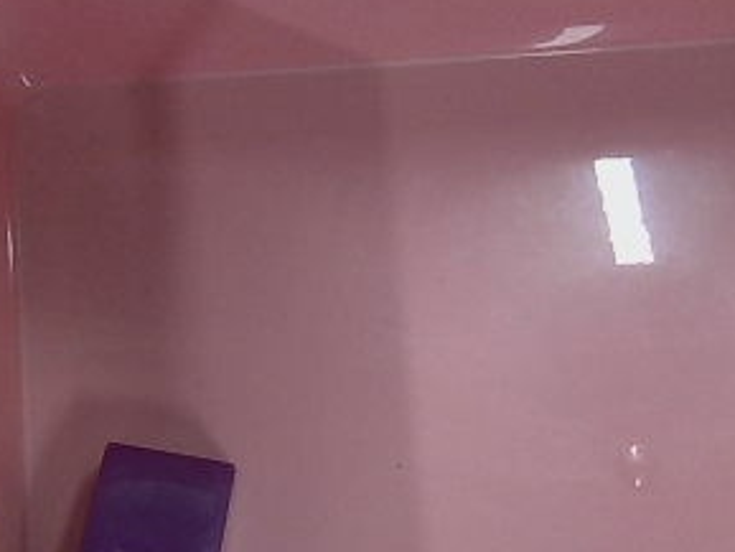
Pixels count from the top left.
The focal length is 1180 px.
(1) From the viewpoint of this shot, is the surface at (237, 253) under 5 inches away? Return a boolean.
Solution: False
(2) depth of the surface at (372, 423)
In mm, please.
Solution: 299 millimeters.
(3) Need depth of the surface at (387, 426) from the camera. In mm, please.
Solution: 300 millimeters.
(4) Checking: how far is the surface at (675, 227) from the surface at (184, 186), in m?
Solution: 0.127 meters.
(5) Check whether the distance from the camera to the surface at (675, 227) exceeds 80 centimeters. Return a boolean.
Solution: False
